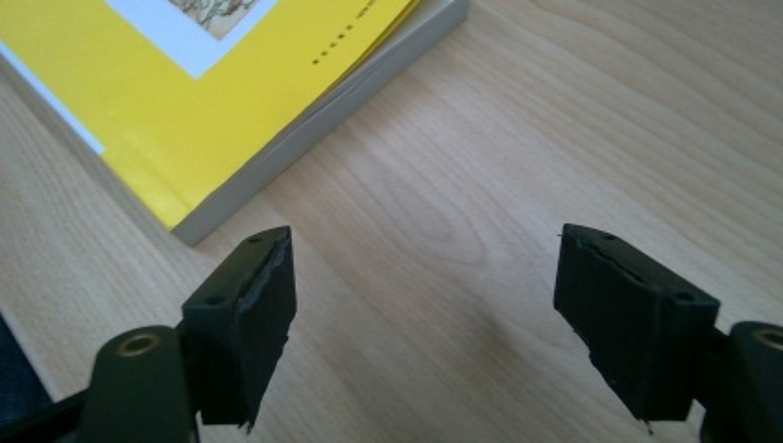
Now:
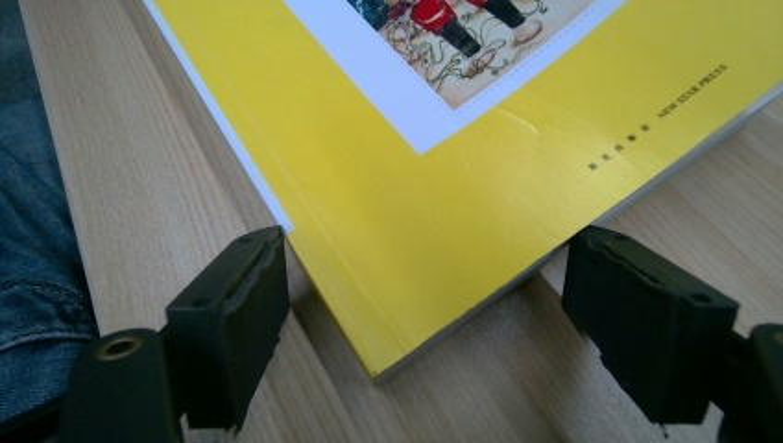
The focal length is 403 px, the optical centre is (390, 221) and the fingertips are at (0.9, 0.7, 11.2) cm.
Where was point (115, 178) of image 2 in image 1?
out of view
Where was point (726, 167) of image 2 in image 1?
[461, 60]
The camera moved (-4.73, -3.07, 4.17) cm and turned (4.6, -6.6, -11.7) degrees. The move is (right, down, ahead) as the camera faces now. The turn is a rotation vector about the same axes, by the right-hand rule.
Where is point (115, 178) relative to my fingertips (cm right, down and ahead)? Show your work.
Match in image 1: out of view, so can't triangulate
Depth by eye: about 12.3 cm
Right of the camera = (x - centre x) * depth / focal length = (115 - 390) * 12.3 / 403 = -8.4 cm
Down from the camera = (y - centre y) * depth / focal length = (178 - 221) * 12.3 / 403 = -1.3 cm
Offset = (right, down, depth) - fingertips = (-8.4, -1.3, 12.3) - (0.9, 0.7, 11.2) = (-9.3, -2.0, 1.1) cm
Between the fingers? no
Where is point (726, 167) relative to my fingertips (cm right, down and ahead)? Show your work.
Match in image 1: (461, 60)
Lens distortion: small
Corrected for the turn = (461, 60) rotated by (-4.6, 6.6, 11.7) degrees = (536, 114)
Disparity in x = 536 - 726 = -190 px
Pixels from centre = 536 - 390 = 146 px
Depth = (focal length * move right - pixels from centre * move ahead) / disparity = (403 * (-4.73) - 146 * 4.17) / (-190) = (-1906.19 - 608.82) / (-190) = -2515.01 / (-190) = 13.2 cm
Right of the camera = (x - centre x) * depth / focal length = (726 - 390) * 13.2 / 403 = 11.0 cm
Down from the camera = (y - centre y) * depth / focal length = (167 - 221) * 13.2 / 403 = -1.8 cm
Offset = (right, down, depth) - fingertips = (11.0, -1.8, 13.2) - (0.9, 0.7, 11.2) = (10.1, -2.5, 2.0) cm
Between the fingers? no
